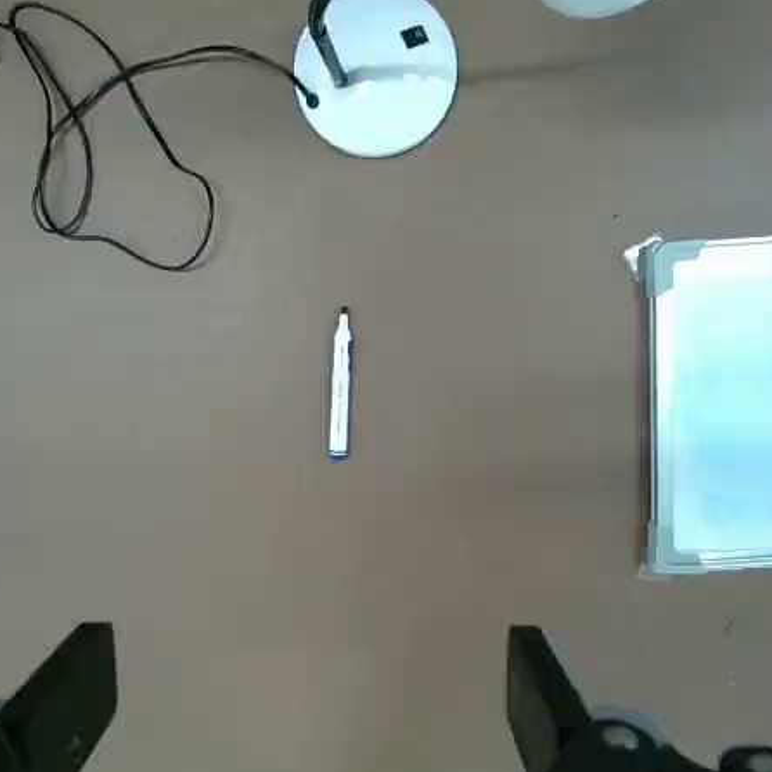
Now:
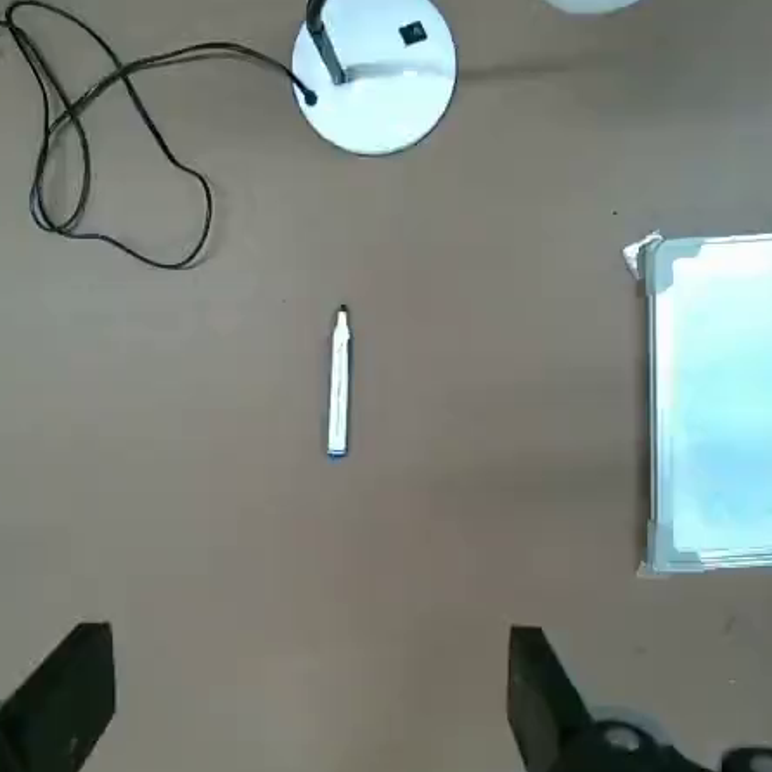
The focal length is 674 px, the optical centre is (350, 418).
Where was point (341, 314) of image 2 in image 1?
[343, 316]
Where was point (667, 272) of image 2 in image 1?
[667, 274]
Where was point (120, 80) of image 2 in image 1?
[122, 83]
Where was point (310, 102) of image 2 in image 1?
[312, 105]
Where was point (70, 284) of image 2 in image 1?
[72, 286]
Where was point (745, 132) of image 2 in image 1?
[745, 135]
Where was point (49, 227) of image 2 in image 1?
[51, 229]
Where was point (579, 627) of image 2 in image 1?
[579, 628]
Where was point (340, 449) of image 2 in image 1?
[341, 450]
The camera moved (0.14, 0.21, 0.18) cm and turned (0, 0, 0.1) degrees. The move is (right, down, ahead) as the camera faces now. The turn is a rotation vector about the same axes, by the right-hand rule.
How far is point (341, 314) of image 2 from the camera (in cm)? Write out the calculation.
Same point in image 1: (343, 316)
Lens distortion: small
Without the rotation = (343, 316) rotated by (0, 0, -0.1) degrees = (343, 316)
Disparity in x = 343 - 341 = 2 px, too small to triangulate
Estimated depth ≈ 59.8 cm
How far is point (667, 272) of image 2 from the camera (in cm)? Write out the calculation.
Same point in image 1: (667, 274)
Lens distortion: small
Without the rotation = (667, 274) rotated by (0, 0, -0.1) degrees = (667, 273)
Disparity in y = 273 - 272 = 1 px, too small to triangulate
Estimated depth ≈ 57.4 cm
